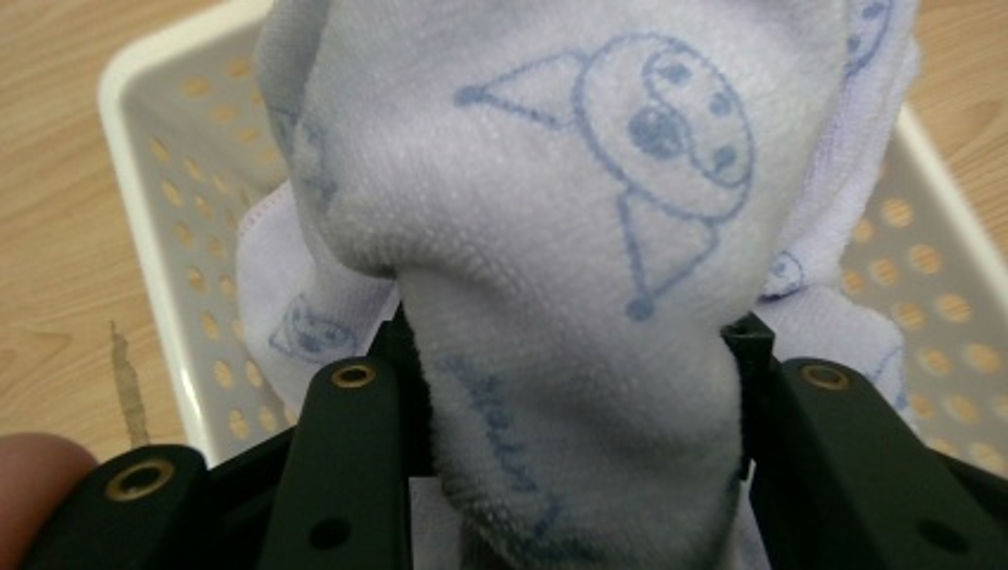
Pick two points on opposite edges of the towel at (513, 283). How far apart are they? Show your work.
True span ≈ 15.9 cm
Endpoints: (241, 283), (833, 283)
Apparent span = 833 - 241 = 592 px
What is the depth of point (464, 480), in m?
0.074
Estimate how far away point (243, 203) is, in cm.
20.3
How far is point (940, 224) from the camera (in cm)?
13.7
